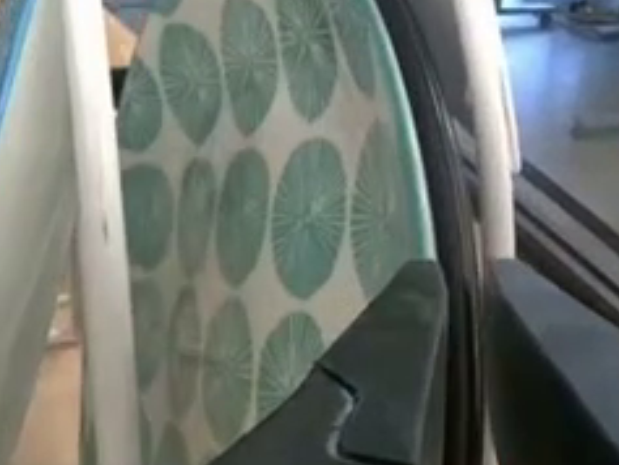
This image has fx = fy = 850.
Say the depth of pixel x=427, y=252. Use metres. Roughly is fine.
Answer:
0.11 metres
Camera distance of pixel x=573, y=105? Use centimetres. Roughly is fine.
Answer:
296 centimetres
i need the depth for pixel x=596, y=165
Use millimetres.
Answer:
2553 millimetres
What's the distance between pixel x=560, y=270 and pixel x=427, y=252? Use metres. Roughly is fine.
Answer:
0.32 metres
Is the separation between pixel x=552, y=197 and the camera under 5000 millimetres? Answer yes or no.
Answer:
yes
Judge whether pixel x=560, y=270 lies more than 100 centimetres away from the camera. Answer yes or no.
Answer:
no
